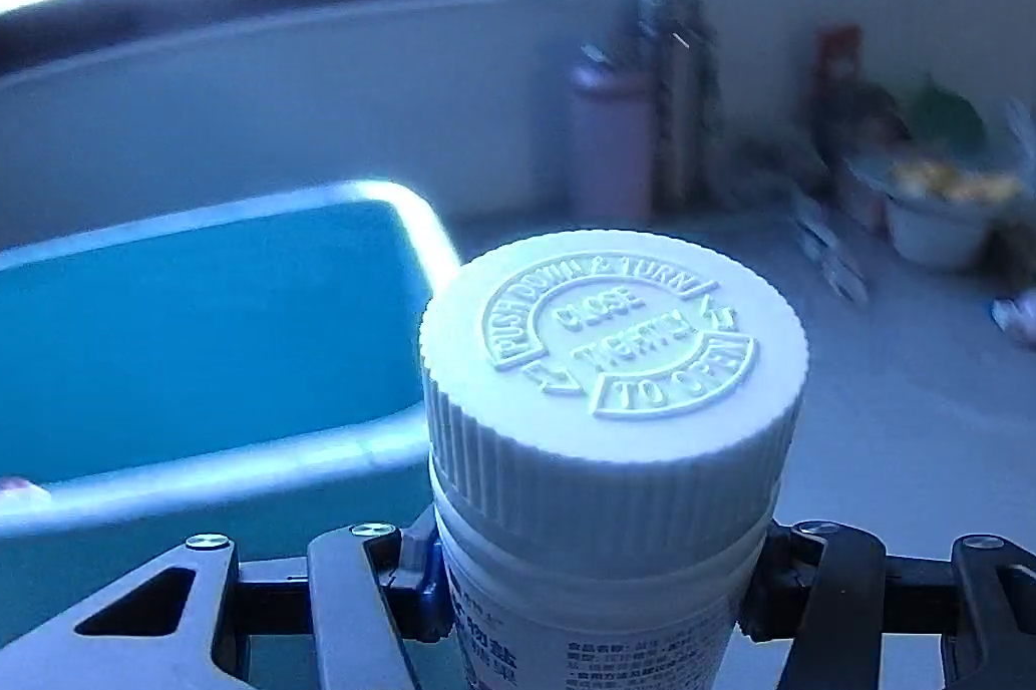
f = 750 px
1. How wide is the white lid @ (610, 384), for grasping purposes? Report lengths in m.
0.04
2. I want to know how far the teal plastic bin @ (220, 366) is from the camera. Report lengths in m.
0.40
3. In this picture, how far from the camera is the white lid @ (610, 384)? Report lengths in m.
0.08
